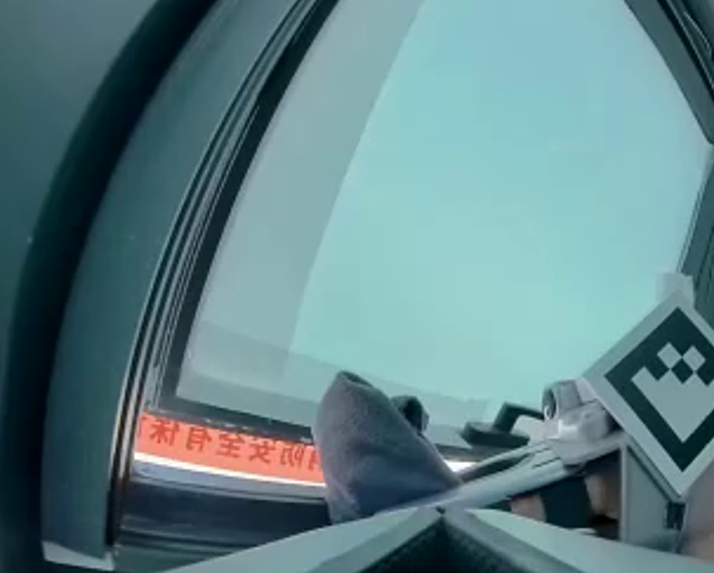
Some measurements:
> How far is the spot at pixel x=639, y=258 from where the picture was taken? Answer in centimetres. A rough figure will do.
52 centimetres
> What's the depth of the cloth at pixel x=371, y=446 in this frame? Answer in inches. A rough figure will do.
7 inches
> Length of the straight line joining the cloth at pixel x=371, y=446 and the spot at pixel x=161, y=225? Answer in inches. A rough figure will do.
6 inches
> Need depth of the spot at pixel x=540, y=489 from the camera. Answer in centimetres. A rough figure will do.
12 centimetres
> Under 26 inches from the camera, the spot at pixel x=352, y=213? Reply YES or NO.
YES
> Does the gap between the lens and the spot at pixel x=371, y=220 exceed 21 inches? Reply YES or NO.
NO
